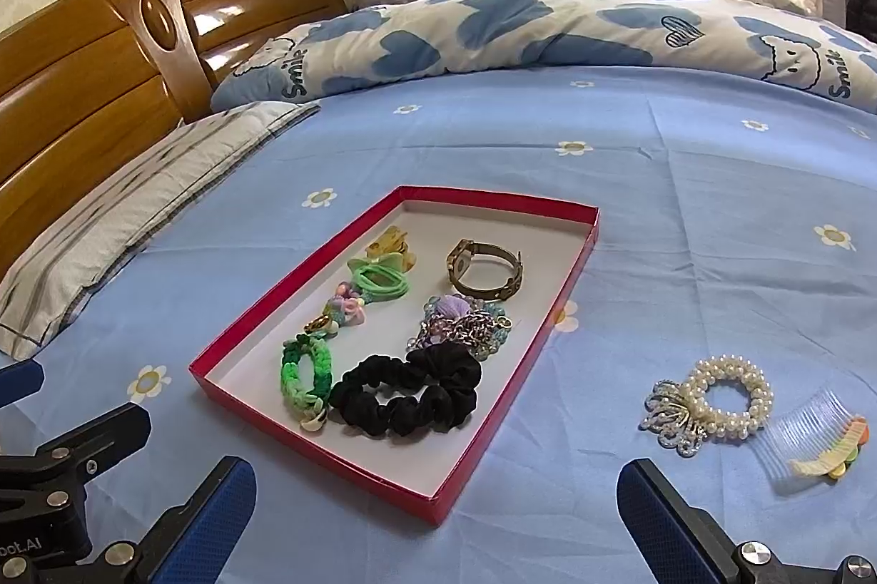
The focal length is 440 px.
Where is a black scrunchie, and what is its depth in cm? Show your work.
Pixel: (453, 371)
Endpoints: (332, 407), (479, 378)
Apparent size = √((479 - 332)² + (407 - 378)²) = 150 px
True size ≈ 8.8 cm
Distance from the camera = focal length × true size / apparent size = 440 × 8.8 / 150 = 25.8 cm
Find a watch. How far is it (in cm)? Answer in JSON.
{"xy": [461, 258], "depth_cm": 34.4}
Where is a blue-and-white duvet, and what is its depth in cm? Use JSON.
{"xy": [564, 23], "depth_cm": 70.8}
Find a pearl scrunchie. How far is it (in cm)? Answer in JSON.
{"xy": [683, 418], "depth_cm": 21.5}
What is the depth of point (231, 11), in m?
0.976
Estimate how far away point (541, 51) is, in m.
0.755
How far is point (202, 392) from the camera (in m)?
0.298
